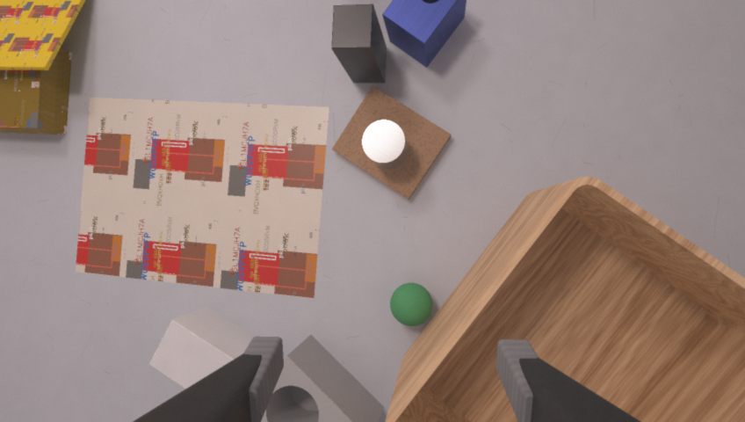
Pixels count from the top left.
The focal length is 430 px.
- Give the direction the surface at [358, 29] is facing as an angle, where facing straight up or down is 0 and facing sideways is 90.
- 0°
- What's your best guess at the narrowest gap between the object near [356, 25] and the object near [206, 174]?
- 1.4 inches
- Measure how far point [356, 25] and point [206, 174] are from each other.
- 9.7 inches
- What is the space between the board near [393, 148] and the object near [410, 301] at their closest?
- 3.3 inches
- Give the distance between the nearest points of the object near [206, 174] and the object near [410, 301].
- 3.5 inches
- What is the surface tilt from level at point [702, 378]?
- 90°
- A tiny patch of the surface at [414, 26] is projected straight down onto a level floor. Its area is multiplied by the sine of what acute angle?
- 90°
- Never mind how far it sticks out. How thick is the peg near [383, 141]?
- 1.6 inches
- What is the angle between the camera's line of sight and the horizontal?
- 81°
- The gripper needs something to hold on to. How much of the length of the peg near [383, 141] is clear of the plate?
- 2.0 inches
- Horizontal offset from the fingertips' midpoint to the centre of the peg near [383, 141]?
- 4.6 inches
